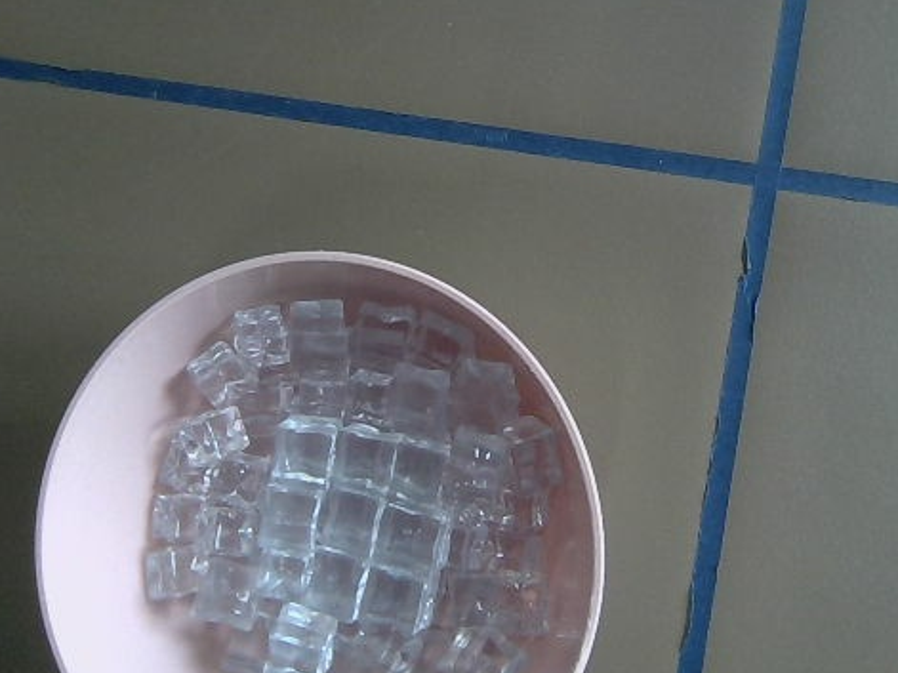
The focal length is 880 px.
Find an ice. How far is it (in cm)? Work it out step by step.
Position in the image: (220, 370)
Edges: (198, 389), (241, 358)
Size in pixels = √((241 − 198)² + (389 − 358)²) = 53 px
Actual size ≈ 2.1 cm
Distance = focal length × actual size ÷ size in pixels = 880 × 2.1 ÷ 53 = 34.9 cm
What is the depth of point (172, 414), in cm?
36.6
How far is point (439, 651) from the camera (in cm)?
34.2
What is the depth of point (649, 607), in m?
0.38
